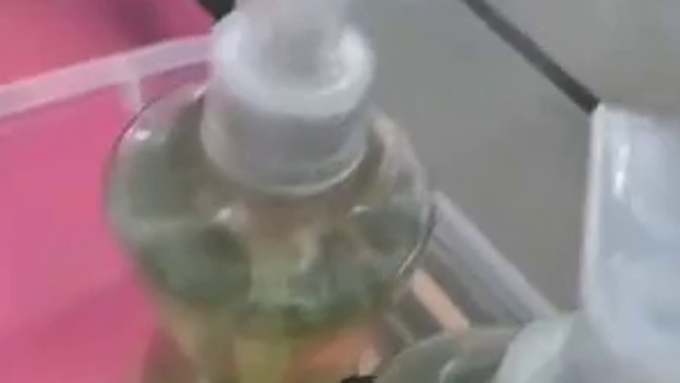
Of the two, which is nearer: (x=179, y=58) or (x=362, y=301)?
(x=362, y=301)

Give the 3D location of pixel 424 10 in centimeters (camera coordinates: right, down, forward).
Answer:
(24.2, -48.9, 208.3)

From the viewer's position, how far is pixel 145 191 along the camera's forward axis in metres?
0.13

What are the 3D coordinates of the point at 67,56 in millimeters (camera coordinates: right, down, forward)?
(-139, -68, 421)

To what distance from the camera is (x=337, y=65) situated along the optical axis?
11.3cm

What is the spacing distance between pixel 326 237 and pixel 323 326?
16mm

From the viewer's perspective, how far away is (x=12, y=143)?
221 mm

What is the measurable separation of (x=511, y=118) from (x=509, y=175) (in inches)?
8.13

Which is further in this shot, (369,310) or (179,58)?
(179,58)

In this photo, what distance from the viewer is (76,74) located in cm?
22.8

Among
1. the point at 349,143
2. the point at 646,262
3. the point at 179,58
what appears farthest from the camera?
the point at 179,58

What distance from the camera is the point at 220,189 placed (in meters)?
0.12

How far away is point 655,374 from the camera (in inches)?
2.76

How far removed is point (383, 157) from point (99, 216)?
14.8 centimetres

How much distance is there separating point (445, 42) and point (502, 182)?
518 mm

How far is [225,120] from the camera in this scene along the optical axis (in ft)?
0.39

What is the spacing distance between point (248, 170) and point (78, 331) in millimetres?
180

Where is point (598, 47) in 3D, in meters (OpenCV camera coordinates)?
(0.740, -0.410, 2.080)

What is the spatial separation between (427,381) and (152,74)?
0.508 ft

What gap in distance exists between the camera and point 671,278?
0.07 m

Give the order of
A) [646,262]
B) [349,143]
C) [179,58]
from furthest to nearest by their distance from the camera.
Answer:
[179,58] > [349,143] > [646,262]

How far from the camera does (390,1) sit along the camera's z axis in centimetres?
209.4

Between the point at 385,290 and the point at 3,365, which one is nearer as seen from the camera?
the point at 385,290
